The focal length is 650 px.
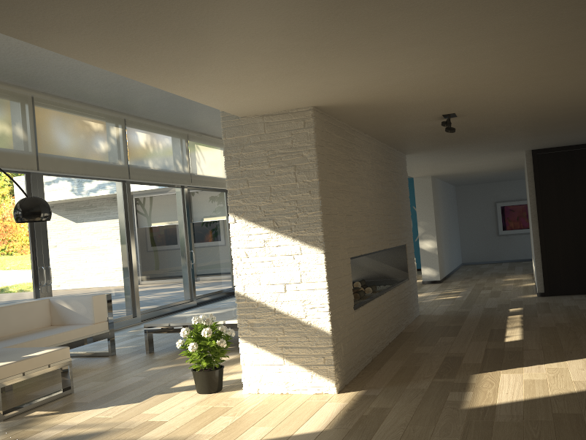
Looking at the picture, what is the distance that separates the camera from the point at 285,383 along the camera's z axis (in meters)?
4.47

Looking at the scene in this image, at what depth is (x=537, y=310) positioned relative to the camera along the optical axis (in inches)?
290

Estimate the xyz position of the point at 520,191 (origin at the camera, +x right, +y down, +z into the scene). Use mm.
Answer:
(5446, -671, 15511)

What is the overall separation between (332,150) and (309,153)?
17.1 inches

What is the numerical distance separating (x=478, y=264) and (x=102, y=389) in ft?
40.5

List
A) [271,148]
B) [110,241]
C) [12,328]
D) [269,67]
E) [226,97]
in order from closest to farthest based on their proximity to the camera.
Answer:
1. [269,67]
2. [226,97]
3. [271,148]
4. [12,328]
5. [110,241]

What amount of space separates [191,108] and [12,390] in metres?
5.15

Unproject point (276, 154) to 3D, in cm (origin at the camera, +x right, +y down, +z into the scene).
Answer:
(-11, -45, 449)

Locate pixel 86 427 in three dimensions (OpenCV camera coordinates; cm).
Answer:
(-130, 130, 405)

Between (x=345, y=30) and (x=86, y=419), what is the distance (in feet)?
9.89

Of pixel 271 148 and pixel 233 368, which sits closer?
pixel 271 148

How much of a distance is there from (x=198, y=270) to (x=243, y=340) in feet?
23.5

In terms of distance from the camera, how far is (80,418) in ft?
14.0

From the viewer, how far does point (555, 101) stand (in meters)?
5.02

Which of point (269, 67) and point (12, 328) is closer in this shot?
point (269, 67)

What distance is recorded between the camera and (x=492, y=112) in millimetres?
5288

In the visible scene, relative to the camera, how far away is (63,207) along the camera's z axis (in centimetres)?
806

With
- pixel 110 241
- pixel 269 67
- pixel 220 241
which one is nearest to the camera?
pixel 269 67

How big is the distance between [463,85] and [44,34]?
2.62m

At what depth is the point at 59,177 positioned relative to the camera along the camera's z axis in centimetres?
804

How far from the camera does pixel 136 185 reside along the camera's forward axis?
386 inches

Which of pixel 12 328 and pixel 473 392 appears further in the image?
pixel 12 328

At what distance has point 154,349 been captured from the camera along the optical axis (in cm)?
694
